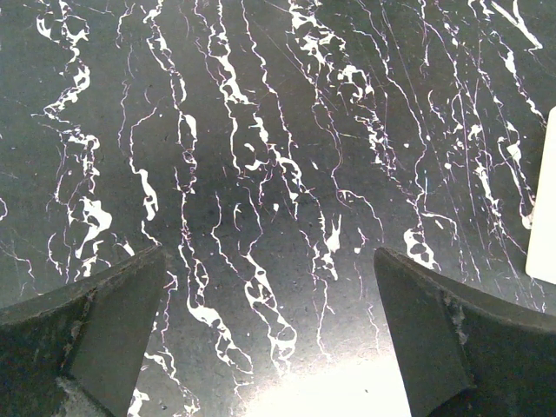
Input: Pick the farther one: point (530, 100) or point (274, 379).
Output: Point (530, 100).
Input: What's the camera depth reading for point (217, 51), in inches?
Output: 14.6 in.
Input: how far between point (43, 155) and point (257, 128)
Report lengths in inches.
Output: 8.5 in.
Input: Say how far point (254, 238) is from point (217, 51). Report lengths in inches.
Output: 8.2 in.
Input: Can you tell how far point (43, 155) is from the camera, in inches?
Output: 13.2 in.
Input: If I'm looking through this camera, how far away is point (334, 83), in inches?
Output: 14.6 in.
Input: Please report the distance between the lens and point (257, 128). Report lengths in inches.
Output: 14.0 in.
